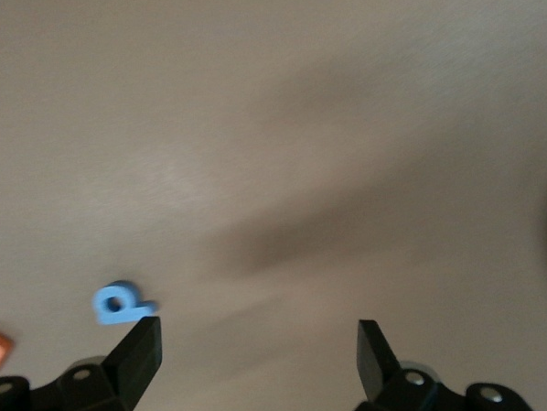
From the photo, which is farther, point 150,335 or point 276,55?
point 276,55

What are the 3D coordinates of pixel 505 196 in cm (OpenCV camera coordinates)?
(14.2, -0.6, 21.2)

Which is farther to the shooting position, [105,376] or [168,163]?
[168,163]

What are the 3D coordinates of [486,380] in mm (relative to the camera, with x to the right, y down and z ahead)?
(143, 117, 233)

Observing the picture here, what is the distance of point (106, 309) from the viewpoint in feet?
0.732

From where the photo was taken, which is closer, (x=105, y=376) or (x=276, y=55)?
(x=105, y=376)

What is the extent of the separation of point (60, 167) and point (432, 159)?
22.4cm

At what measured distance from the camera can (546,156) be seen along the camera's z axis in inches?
8.17

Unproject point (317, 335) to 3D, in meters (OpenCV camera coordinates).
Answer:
(0.029, 0.085, 0.230)

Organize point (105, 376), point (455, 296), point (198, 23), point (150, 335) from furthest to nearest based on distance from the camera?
point (455, 296), point (198, 23), point (150, 335), point (105, 376)

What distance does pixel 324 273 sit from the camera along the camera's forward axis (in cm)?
22.3

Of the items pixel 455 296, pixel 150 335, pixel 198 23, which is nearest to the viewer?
pixel 150 335

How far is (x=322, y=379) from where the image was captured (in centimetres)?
23.5

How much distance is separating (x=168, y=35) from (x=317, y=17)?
0.085m

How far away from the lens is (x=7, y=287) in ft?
0.755

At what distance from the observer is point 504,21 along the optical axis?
19.6cm

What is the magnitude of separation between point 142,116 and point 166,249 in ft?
0.268

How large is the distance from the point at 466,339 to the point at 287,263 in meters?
0.128

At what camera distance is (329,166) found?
212 mm

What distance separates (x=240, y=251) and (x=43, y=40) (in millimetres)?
167

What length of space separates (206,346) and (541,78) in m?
0.262

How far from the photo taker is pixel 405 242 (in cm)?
21.8

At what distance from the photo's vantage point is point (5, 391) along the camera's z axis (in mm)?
98
